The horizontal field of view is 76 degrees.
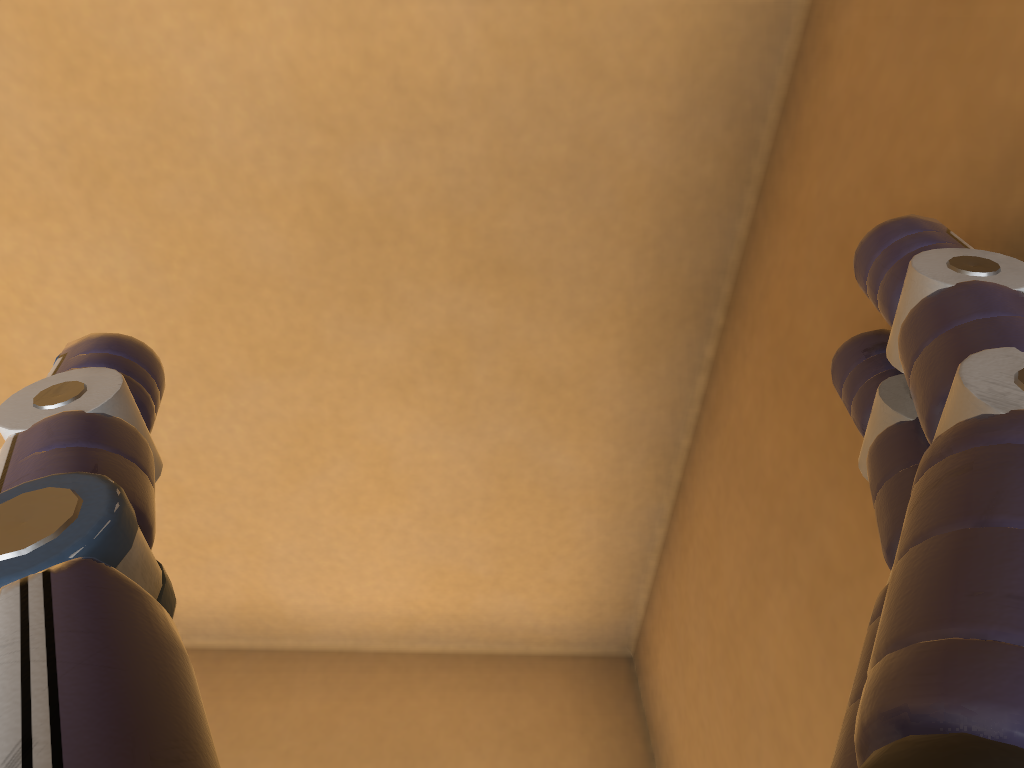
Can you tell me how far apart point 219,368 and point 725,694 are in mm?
226

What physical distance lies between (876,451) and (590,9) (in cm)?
15.8

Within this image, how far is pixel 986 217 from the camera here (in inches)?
4.90

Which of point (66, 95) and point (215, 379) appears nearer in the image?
point (66, 95)

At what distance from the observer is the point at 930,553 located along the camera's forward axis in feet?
0.181

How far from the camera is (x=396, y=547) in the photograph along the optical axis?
31.4 centimetres

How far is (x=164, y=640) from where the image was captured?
0.069 m

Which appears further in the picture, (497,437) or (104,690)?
(497,437)

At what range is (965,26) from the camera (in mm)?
132

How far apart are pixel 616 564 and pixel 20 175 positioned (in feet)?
0.946

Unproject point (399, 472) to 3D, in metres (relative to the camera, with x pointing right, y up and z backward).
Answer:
(-0.050, -0.039, -0.290)

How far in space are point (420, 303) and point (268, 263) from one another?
0.056 m

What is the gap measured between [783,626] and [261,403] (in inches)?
8.18

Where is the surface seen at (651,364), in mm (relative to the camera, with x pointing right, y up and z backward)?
(56, 8, -264)

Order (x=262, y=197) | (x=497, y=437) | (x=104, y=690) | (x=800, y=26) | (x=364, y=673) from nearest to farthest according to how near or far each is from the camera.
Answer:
(x=104, y=690) < (x=800, y=26) < (x=262, y=197) < (x=497, y=437) < (x=364, y=673)

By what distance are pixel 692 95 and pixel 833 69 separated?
4.3 cm

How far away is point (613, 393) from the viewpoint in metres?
0.271

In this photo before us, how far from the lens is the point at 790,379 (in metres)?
0.198

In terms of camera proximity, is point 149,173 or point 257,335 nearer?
point 149,173

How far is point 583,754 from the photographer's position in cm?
31.2

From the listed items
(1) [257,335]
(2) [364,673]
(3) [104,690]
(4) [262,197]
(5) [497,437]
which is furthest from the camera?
(2) [364,673]

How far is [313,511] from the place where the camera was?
0.301 meters

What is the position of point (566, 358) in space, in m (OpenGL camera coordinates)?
(0.022, 0.010, -0.262)
